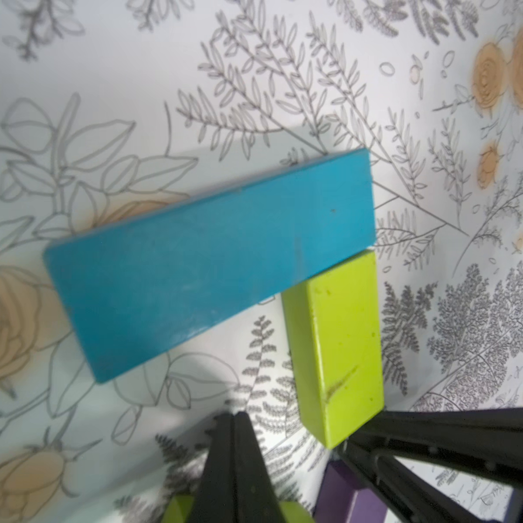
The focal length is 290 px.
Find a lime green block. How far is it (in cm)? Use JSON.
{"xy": [331, 307], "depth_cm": 9.1}
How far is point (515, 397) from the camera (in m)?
0.221
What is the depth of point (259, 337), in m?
0.098
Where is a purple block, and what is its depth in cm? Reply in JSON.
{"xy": [348, 502], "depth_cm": 11.7}
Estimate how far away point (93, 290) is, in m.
0.058
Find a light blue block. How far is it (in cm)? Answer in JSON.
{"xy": [162, 273], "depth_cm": 6.4}
